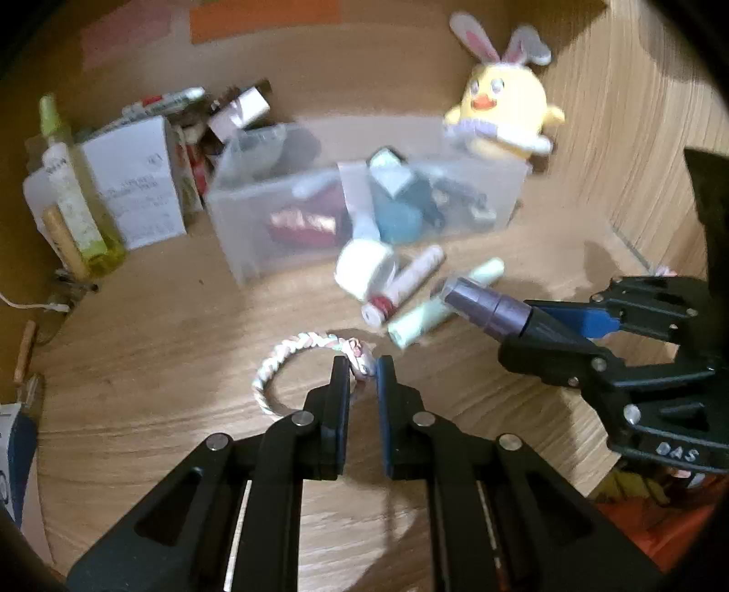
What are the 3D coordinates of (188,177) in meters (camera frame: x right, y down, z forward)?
(-0.200, -0.135, 0.252)

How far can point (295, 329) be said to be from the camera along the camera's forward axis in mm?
175

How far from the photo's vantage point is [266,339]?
0.169 meters

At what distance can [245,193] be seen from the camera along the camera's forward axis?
0.148 meters

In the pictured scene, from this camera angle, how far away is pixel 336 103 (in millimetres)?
348

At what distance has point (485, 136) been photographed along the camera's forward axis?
1.044 feet

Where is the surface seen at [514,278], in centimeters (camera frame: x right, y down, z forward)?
(12.5, -1.5, 20.9)

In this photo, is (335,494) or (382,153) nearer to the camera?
(335,494)

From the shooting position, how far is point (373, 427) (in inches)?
5.26

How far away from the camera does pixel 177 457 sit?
0.367 feet

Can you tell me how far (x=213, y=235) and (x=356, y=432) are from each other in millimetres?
228

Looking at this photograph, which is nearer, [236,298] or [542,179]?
[236,298]

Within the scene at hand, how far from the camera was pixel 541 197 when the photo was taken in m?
0.320

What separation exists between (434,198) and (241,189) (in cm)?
13.7

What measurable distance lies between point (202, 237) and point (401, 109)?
14.26 inches

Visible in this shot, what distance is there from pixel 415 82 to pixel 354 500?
515mm

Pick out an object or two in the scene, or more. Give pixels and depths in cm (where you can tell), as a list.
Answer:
- braided hair tie [292,359]
- yellow-green spray bottle [75,200]
- desk [159,327]: 17.1 cm
- white paper carton [136,181]: 19.4 cm

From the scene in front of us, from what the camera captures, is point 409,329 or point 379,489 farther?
point 409,329
